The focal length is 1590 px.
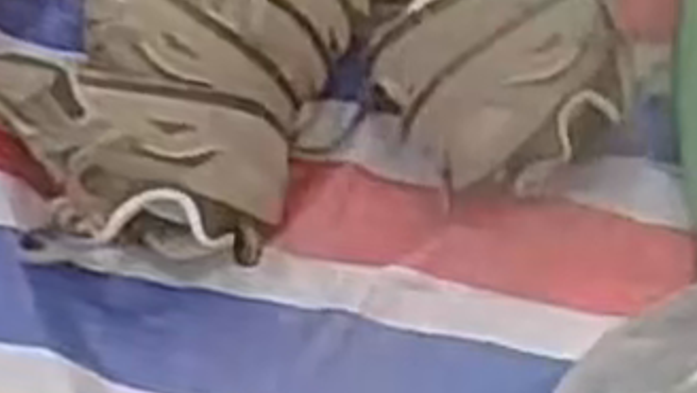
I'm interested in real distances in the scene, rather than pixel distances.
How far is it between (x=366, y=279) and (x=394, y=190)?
8.3cm

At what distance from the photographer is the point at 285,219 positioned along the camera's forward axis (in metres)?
1.035

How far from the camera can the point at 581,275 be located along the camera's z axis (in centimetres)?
103.0

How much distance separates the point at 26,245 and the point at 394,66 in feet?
0.842

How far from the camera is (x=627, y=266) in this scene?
103.2 centimetres

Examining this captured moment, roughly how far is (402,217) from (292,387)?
142 mm

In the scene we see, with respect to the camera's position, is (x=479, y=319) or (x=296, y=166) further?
(x=296, y=166)

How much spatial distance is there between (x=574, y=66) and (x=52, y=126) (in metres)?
0.322

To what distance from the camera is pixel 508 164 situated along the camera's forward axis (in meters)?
0.982

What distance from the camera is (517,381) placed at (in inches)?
36.59

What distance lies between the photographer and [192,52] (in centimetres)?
96.2

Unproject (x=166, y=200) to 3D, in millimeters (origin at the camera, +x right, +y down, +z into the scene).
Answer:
(-106, 3, 947)

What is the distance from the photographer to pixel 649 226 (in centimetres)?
103.7

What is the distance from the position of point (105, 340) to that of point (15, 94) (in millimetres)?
161

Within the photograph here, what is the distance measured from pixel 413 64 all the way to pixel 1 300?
294 mm

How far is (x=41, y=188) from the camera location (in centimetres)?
104.2

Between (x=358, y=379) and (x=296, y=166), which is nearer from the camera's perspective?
(x=358, y=379)

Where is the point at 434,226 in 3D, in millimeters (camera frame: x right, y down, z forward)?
(56, 19, 1029)

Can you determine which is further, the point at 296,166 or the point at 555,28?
the point at 296,166

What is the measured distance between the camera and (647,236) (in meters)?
1.036

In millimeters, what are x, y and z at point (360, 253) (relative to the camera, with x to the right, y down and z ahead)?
(8, 36, 1012)
